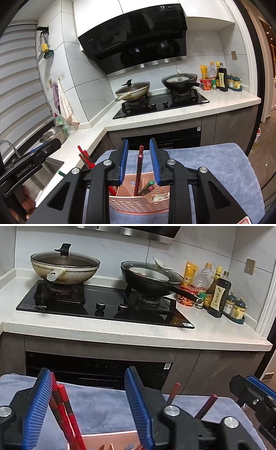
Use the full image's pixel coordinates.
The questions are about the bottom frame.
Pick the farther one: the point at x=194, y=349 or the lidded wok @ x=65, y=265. the point at x=194, y=349
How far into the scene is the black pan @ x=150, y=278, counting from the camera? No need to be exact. 0.86 m
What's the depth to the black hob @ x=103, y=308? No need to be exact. 0.82 m
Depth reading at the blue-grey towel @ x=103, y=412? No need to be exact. 0.46 m
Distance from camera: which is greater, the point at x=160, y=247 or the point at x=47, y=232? the point at x=160, y=247
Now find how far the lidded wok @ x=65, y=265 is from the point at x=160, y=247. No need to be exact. 0.67 m
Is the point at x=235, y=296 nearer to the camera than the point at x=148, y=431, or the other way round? the point at x=148, y=431
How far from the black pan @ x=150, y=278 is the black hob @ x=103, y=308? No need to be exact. 0.24 m
